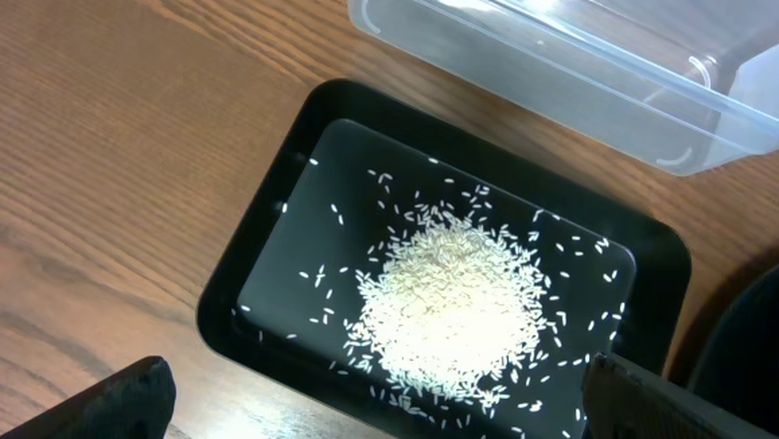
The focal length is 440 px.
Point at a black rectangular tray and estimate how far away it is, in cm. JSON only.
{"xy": [357, 129], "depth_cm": 31.7}
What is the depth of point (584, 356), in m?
0.30
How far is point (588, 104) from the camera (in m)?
0.29
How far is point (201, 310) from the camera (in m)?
0.25
